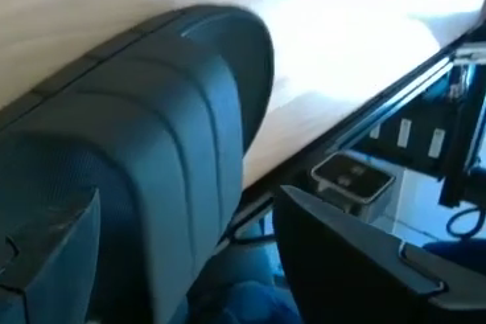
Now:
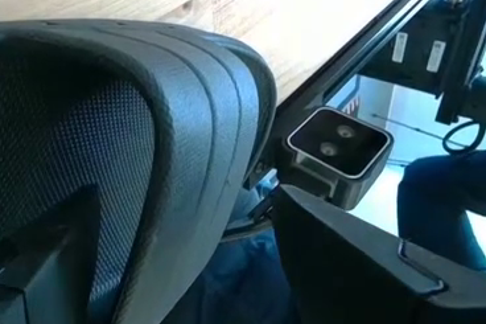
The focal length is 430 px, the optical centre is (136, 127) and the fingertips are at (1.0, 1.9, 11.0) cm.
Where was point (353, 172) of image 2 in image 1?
[363, 196]
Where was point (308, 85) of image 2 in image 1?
[327, 137]
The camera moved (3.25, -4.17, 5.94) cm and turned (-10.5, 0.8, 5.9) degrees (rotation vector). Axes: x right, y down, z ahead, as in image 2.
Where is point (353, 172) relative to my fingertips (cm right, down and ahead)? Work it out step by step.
In image 1: (363, 196)
Lens distortion: small
Without the rotation = (363, 196) rotated by (10.5, -0.8, -5.9) degrees = (355, 94)
Disparity in y = 94 - 172 = -78 px
Pixels from centre = 94 - 127 = -33 px
Depth = (focal length * move down - pixels from centre * move ahead) / disparity = (430 * (-4.17) - (-33) * 5.94) / (-78) = (-1793.1 - (-196.02)) / (-78) = -1597.08 / (-78) = 20.5 cm
Right of the camera = (x - centre x) * depth / focal length = (353 - 136) * 20.5 / 430 = 10.3 cm
Down from the camera = (y - centre y) * depth / focal length = (172 - 127) * 20.5 / 430 = 2.1 cm
Offset = (right, down, depth) - fingertips = (10.3, 2.1, 20.5) - (1.0, 1.9, 11.0) = (9.3, 0.2, 9.5) cm
Between the fingers? no
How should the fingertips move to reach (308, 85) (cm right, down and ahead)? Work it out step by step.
In image 1: (327, 137)
Lens distortion: small
Without the rotation = (327, 137) rotated by (10.5, -0.8, -5.9) degrees = (319, 38)
Disparity in y = 38 - 85 = -47 px
Pixels from centre = 38 - 127 = -89 px
Depth = (focal length * move down - pixels from centre * move ahead) / disparity = (430 * (-4.17) - (-89) * 5.94) / (-47) = (-1793.1 - (-528.66)) / (-47) = -1264.44 / (-47) = 26.9 cm
Right of the camera = (x - centre x) * depth / focal length = (308 - 136) * 26.9 / 430 = 10.8 cm
Down from the camera = (y - centre y) * depth / focal length = (85 - 127) * 26.9 / 430 = -2.6 cm
Offset = (right, down, depth) - fingertips = (10.8, -2.6, 26.9) - (1.0, 1.9, 11.0) = (9.8, -4.5, 15.9) cm
Between the fingers? no
